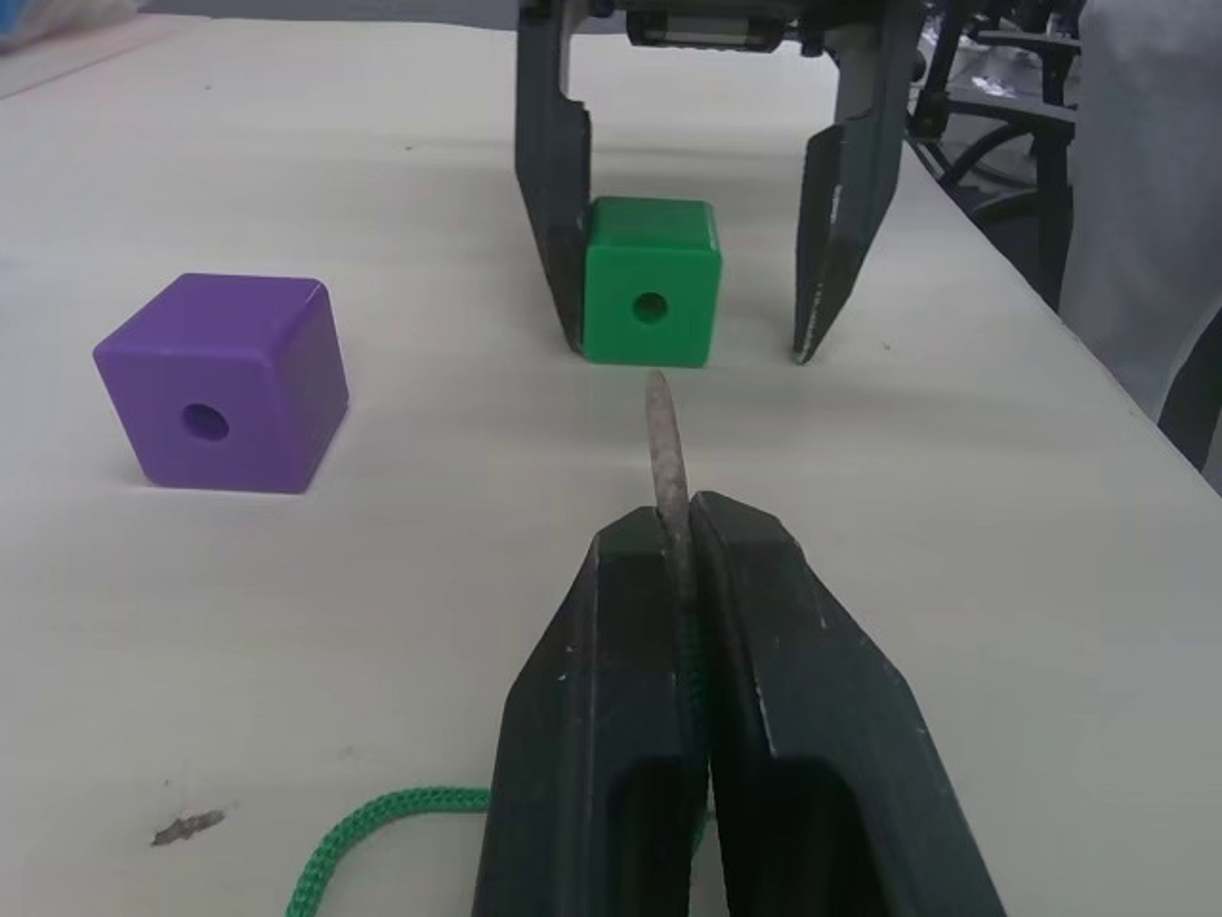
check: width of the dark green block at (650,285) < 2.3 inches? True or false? true
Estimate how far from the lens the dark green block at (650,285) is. approx. 6.3 inches
